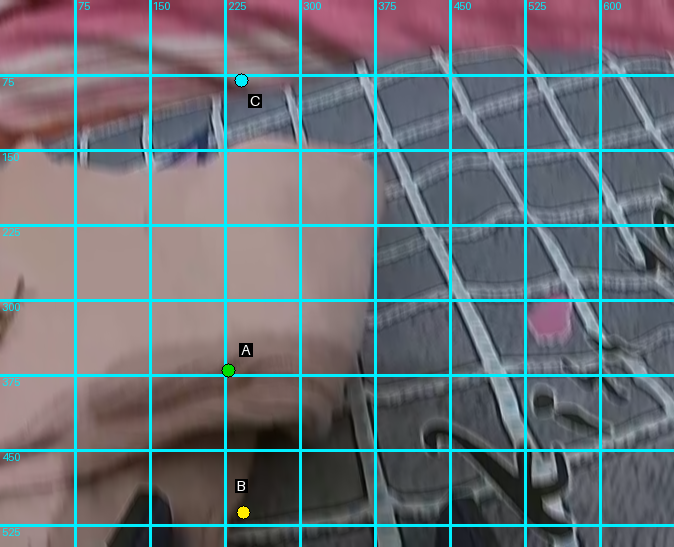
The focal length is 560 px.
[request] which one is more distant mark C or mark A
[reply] Mark C is further away.
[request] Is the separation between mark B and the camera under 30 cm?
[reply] Yep
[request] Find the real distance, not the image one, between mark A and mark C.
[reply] 25.0 cm
